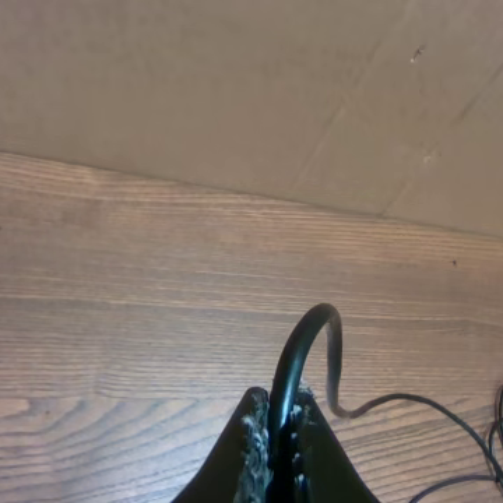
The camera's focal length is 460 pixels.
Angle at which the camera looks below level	50 degrees
